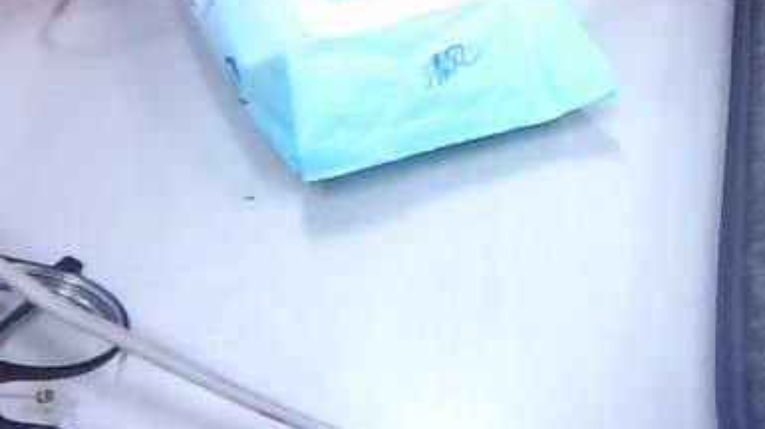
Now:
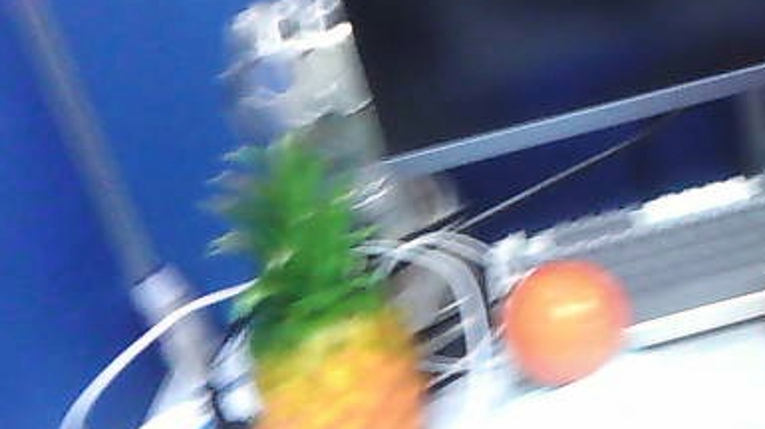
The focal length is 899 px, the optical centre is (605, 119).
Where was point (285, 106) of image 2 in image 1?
out of view
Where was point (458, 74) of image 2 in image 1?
out of view
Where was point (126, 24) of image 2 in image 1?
out of view
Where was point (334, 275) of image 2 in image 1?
out of view
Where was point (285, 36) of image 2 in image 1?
out of view
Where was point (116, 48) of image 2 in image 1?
out of view
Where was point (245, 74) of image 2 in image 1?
out of view
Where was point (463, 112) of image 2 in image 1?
out of view
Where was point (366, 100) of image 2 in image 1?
out of view
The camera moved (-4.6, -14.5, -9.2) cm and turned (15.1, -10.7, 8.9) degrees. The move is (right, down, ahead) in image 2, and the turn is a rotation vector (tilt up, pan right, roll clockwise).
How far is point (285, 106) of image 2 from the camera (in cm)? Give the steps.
Match in image 1: out of view, so can't triangulate
Depth by eye ≈ 61.3 cm
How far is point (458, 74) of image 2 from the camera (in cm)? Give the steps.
Match in image 1: out of view, so can't triangulate
Depth by eye ≈ 57.7 cm
